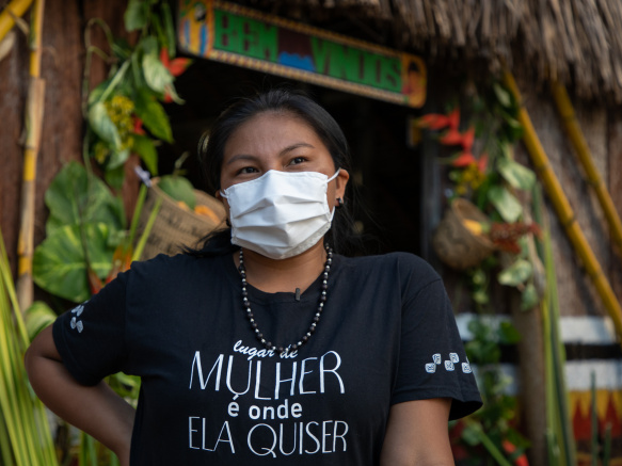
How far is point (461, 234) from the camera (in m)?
3.035
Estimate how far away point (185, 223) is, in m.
2.357
